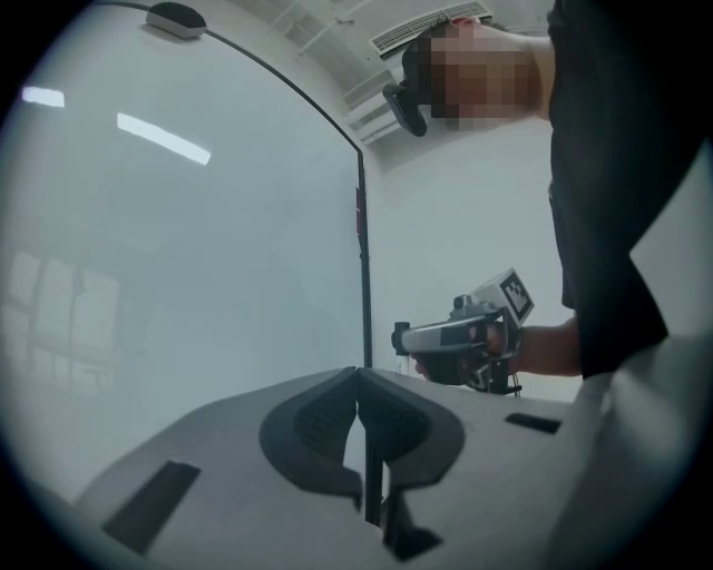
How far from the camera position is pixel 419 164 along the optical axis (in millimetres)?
1139

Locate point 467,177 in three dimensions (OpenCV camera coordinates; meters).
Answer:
(0.757, -0.732, 0.903)

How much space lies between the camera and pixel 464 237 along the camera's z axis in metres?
0.859

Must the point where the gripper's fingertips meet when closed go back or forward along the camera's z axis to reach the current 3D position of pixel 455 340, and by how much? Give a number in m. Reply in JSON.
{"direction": "forward", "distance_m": 0.046}

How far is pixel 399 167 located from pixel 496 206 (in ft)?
2.784

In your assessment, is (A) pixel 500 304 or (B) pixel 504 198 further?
(B) pixel 504 198

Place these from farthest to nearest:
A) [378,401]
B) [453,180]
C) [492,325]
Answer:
[453,180]
[492,325]
[378,401]

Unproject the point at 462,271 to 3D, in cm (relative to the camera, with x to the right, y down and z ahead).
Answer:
(58.6, -7.6, 82.9)

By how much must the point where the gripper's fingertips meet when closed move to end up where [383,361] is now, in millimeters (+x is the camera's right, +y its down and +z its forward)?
(139, 352, 727)

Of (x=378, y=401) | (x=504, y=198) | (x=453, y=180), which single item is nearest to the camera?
(x=378, y=401)

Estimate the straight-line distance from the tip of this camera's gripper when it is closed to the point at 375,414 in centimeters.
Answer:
3.5

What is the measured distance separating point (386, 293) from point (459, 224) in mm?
617

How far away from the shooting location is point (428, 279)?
0.926 metres

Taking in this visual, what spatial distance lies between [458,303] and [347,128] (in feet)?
4.724

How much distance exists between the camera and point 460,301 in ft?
0.726

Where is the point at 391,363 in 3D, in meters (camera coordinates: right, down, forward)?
(0.202, 0.447, 0.889)

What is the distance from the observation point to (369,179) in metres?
1.081

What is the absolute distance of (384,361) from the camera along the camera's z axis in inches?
33.32

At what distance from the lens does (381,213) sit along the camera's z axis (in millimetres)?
1128

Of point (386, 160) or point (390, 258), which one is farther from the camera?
point (386, 160)

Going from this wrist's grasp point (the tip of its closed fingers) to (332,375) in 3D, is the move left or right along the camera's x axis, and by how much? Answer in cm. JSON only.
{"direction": "left", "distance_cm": 2.2}

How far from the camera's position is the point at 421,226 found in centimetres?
102.2

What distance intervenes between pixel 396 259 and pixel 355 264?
81.9cm

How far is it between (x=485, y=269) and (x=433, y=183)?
28.31 inches

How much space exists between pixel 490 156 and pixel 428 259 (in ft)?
3.067

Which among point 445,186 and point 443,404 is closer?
point 443,404

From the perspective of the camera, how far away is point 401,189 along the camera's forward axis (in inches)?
46.28
